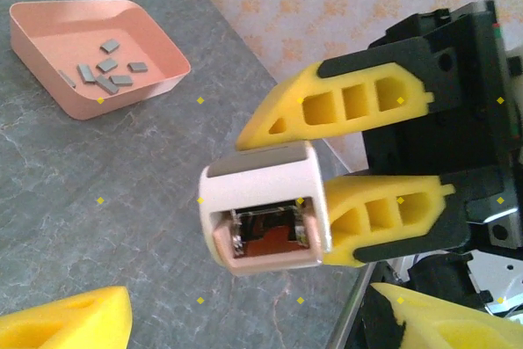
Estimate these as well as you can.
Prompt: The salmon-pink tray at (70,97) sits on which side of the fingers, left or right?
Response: left

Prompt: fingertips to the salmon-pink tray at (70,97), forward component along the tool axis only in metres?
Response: 0.268 metres

